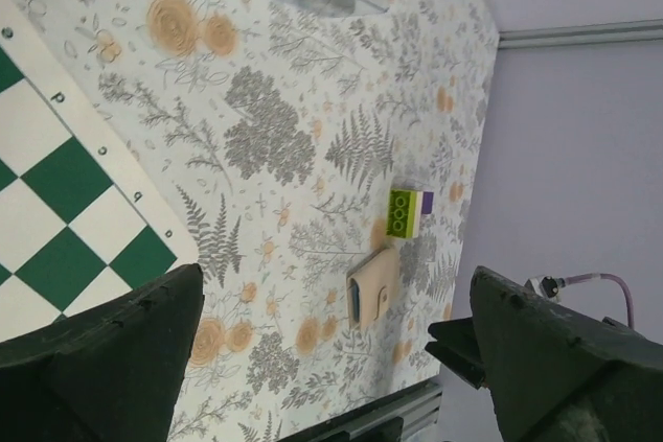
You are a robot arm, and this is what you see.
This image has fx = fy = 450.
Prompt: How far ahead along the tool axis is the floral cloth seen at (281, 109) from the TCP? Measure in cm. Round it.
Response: 25 centimeters.

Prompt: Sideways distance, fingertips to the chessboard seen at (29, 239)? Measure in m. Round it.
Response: 0.17 meters left or so.

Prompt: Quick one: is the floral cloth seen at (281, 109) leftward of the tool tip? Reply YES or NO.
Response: YES.

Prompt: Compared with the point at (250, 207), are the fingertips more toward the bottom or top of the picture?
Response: The fingertips are nearer the bottom of the picture than the point at (250, 207).

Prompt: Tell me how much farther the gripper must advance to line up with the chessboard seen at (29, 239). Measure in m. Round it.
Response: The chessboard seen at (29, 239): 0.06 meters.

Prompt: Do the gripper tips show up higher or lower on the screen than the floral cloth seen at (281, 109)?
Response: The gripper tips are lower in the picture.

